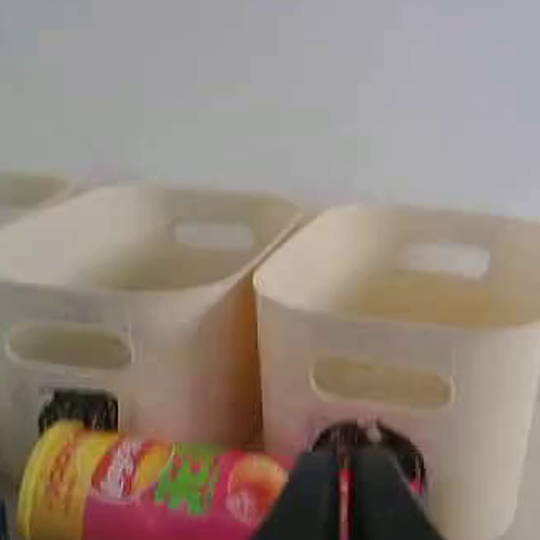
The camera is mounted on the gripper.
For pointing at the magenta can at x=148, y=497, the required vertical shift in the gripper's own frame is down.
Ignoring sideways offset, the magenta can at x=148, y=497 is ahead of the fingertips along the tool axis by 26.4 cm.
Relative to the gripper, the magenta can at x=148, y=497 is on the left.
